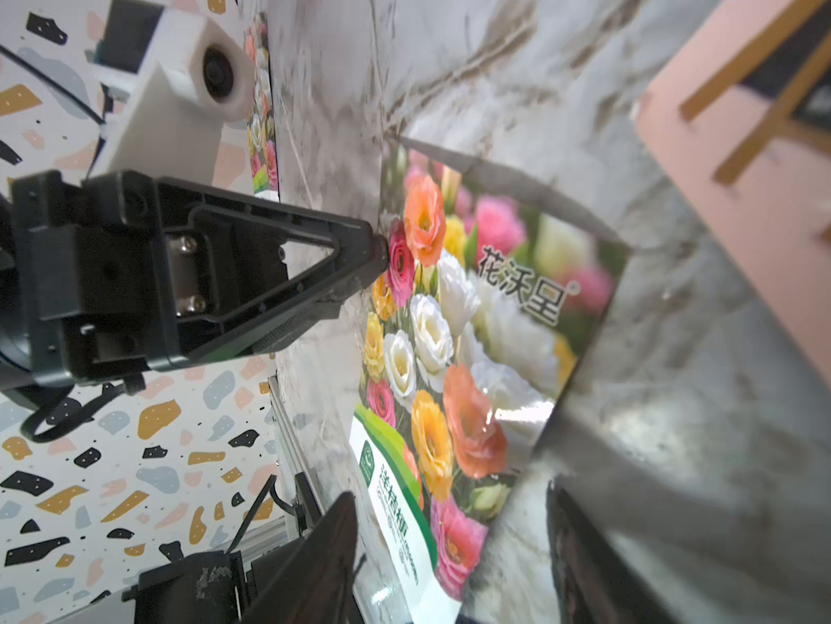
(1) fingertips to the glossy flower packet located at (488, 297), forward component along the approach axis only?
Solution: 2.9 cm
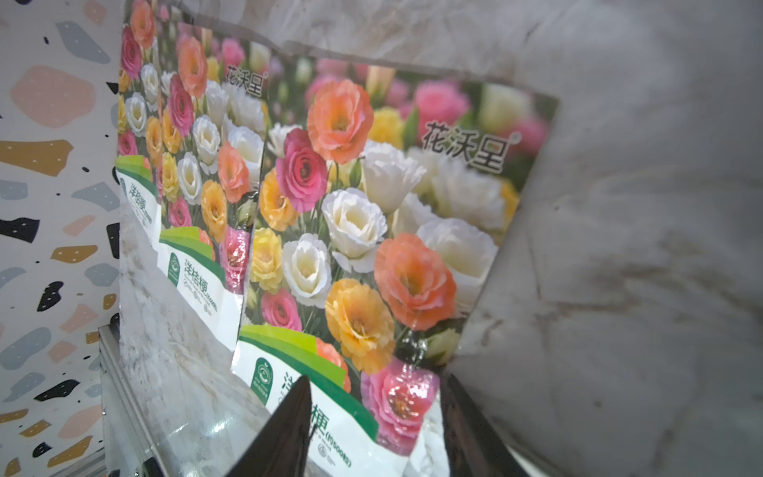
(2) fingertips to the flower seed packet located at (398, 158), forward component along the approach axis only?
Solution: 3.5 cm
